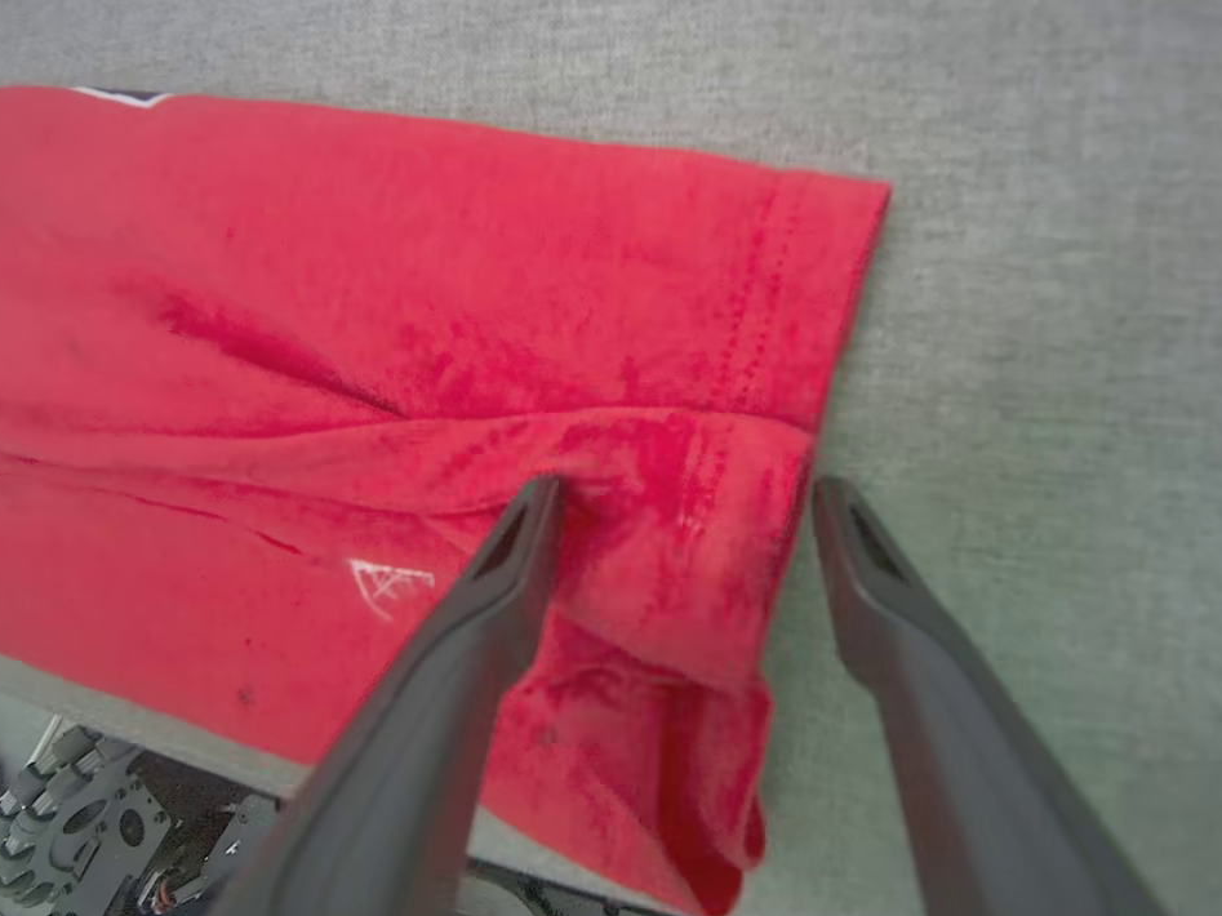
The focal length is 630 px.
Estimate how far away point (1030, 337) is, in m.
0.100
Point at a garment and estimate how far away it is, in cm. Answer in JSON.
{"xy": [372, 296], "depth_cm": 12.3}
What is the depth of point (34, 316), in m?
0.147
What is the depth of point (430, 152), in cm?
11.9
